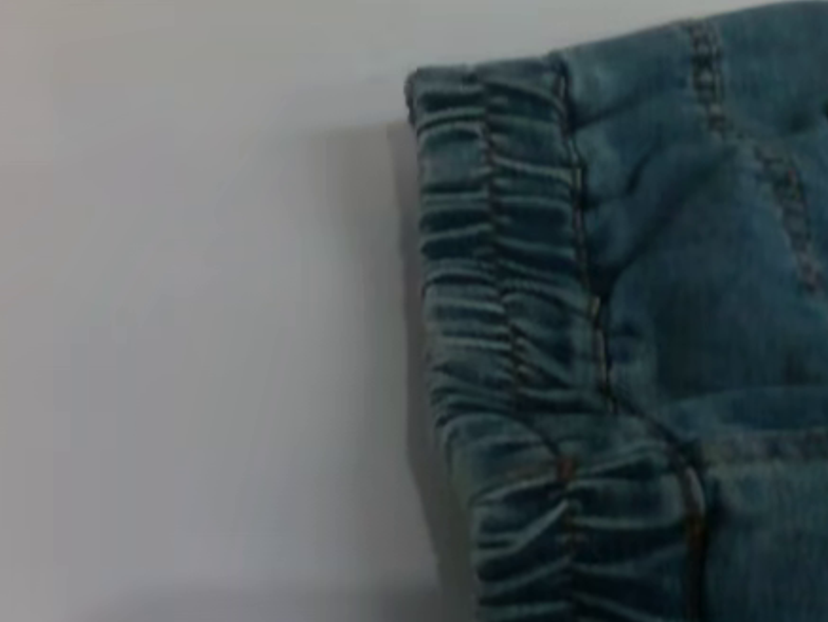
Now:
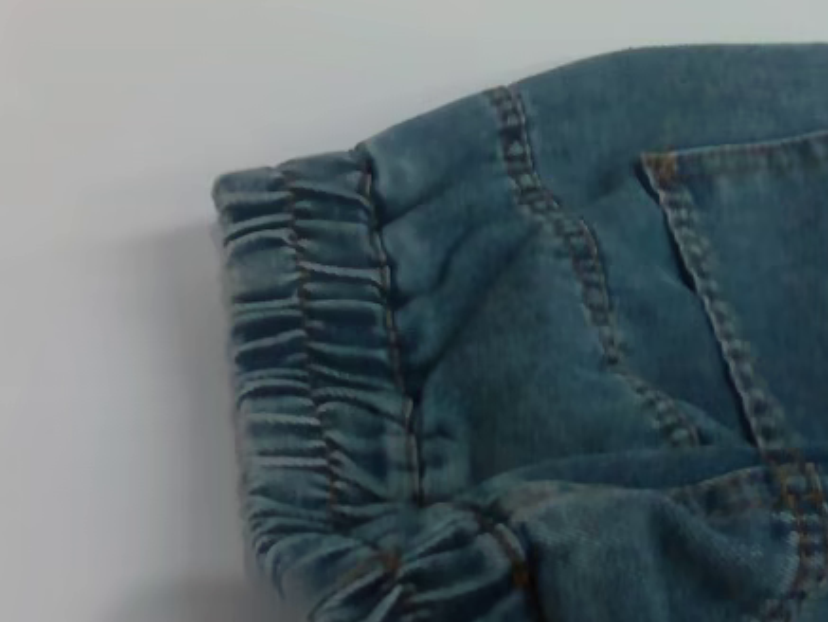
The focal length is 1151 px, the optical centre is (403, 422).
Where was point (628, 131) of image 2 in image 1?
[818, 75]
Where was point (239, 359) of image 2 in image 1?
[426, 248]
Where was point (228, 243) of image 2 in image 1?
[421, 133]
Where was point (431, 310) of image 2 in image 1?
[621, 215]
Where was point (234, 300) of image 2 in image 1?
[423, 191]
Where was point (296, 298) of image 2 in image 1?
[486, 192]
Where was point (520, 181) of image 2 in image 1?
[709, 108]
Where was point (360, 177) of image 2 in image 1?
[555, 78]
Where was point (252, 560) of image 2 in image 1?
[428, 444]
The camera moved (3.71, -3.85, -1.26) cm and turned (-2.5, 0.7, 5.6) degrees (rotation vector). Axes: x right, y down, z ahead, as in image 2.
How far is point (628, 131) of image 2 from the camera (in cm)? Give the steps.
Same point in image 1: (818, 75)
Lens distortion: small
Without the rotation = (818, 75) rotated by (2.5, -0.7, -5.6) degrees = (770, -18)
Disparity in y = -18 − 131 = -149 px
Pixels from centre = -18 − 422 = -440 px
Depth = (focal length × move down − pixels from centre × move ahead) ÷ disparity = (1151 × (-3.85) − (-440) × (-1.26)) ÷ (-149) = (-4431.35 − 554.4) ÷ (-149) = -4985.75 ÷ (-149) = 33.5 cm
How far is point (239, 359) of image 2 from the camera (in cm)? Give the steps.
Same point in image 1: (426, 248)
Lens distortion: small
Without the rotation = (426, 248) rotated by (2.5, -0.7, -5.6) degrees = (392, 196)
Disparity in y = 196 − 359 = -163 px
Pixels from centre = 196 − 422 = -226 px
Depth = (focal length × move down − pixels from centre × move ahead) ÷ disparity = (1151 × (-3.85) − (-226) × (-1.26)) ÷ (-163) = (-4431.35 − 284.76) ÷ (-163) = -4716.11 ÷ (-163) = 28.9 cm
